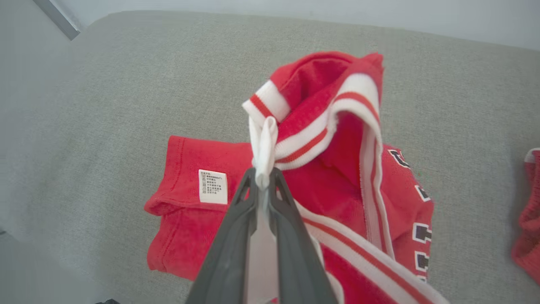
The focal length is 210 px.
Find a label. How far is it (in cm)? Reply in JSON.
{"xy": [212, 180], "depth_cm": 20.1}
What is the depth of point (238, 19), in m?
0.375
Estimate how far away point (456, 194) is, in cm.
19.1
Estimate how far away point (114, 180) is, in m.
0.246
